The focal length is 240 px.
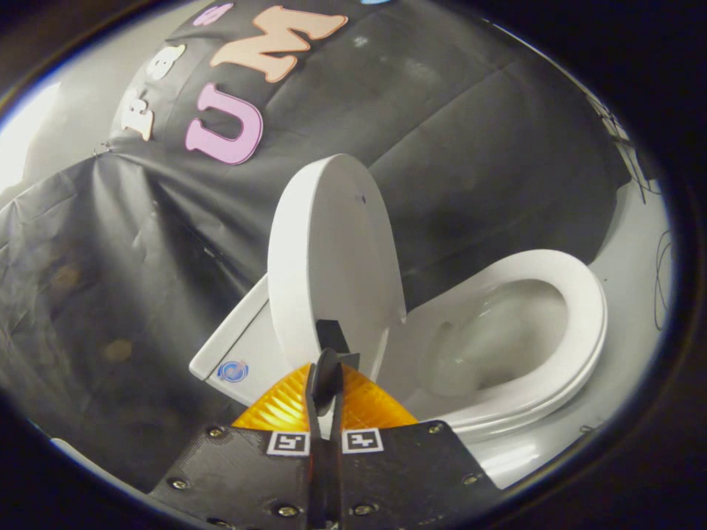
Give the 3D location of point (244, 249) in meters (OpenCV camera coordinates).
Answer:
(-0.395, -0.066, 0.815)

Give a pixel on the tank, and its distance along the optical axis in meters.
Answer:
(235, 346), 0.391 meters

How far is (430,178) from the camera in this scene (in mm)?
601

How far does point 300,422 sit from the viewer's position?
0.077 metres

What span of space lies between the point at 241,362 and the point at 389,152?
0.663 meters

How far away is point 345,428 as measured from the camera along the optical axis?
0.246 feet

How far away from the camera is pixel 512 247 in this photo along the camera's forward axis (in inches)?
25.97

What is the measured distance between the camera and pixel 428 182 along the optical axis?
0.610 m

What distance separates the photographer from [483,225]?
0.646 meters

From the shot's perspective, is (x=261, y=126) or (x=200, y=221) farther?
(x=200, y=221)

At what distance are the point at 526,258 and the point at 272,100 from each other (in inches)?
30.32

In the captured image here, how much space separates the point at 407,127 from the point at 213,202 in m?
0.728

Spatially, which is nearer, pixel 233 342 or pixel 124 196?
pixel 233 342

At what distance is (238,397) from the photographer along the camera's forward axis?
0.337 m

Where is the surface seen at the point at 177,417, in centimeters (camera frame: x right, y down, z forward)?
(-64.5, 66.5, 54.6)

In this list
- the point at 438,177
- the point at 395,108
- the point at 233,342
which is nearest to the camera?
the point at 233,342

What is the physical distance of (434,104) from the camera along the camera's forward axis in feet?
1.502

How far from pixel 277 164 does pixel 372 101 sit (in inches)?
14.14

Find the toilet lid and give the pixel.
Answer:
[331, 250]

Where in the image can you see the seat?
(574, 309)
